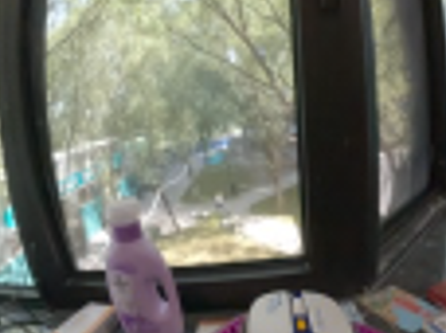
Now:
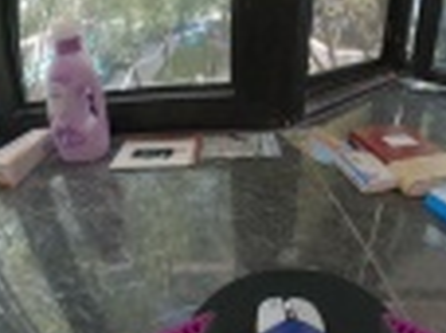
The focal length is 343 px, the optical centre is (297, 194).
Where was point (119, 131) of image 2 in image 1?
[191, 310]
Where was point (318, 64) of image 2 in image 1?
[379, 212]
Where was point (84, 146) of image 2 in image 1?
out of view
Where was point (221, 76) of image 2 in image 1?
[290, 246]
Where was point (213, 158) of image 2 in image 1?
out of view
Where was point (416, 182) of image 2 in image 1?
out of view
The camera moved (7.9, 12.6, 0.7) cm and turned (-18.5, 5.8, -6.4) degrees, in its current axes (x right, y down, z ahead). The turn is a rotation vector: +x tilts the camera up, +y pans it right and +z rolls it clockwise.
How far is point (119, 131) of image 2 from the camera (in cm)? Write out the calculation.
Match in image 1: (191, 310)
Lens distortion: too large to triangulate
Depth ≈ 65.8 cm
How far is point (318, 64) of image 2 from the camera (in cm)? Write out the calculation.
Match in image 1: (379, 212)
Lens distortion: too large to triangulate
Depth ≈ 87.1 cm
